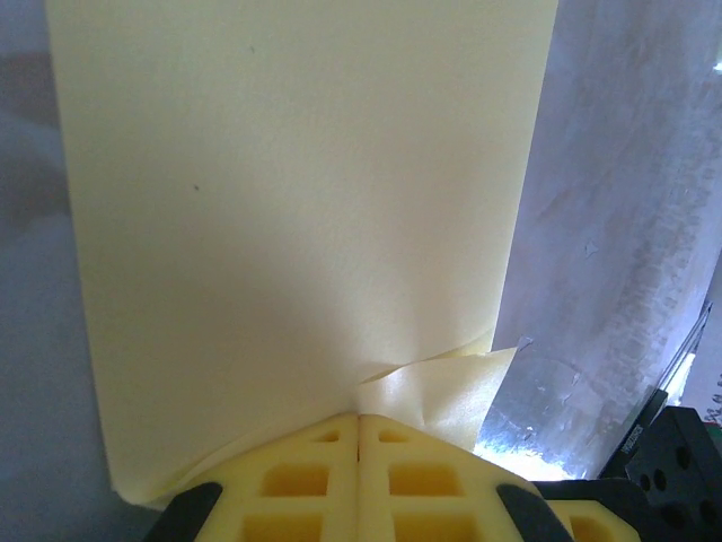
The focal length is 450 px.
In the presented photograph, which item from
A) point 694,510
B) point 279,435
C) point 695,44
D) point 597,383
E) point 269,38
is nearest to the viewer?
point 269,38

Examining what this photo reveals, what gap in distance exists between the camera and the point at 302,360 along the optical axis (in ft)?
0.256

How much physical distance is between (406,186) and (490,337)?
0.208ft

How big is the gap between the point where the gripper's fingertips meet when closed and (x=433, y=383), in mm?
28

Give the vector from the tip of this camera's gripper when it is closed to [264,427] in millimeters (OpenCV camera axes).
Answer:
(-16, -8, -18)

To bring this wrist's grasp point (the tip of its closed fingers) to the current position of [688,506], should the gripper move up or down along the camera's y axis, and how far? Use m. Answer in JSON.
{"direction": "down", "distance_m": 0.033}

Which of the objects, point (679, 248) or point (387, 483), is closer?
point (387, 483)

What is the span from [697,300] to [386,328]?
0.524m

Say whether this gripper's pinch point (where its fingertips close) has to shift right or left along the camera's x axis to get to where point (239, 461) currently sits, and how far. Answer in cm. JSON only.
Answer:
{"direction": "left", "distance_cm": 1.9}

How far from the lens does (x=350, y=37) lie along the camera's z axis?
0.066m

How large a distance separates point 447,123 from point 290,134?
0.124 ft

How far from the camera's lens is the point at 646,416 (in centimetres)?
41.4

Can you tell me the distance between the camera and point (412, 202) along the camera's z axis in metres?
0.087

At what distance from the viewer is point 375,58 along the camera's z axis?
0.070m

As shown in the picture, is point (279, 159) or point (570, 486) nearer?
point (279, 159)

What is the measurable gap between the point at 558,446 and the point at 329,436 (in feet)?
0.625

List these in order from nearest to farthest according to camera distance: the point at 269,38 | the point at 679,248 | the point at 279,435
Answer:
the point at 269,38
the point at 279,435
the point at 679,248

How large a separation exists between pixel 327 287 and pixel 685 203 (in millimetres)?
300

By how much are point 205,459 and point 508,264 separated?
3.64 inches

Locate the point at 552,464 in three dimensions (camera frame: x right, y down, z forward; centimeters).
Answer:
(10.2, 9.8, 22.6)

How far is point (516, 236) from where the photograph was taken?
123mm

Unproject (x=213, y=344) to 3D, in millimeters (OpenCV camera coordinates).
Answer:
(-20, 10, 64)

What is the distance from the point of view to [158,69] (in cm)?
4.9

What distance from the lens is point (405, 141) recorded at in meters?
0.081

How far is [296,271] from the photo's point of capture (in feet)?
0.234

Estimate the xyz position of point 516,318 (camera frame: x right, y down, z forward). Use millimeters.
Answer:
(51, 14, 140)

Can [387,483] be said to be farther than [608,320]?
No
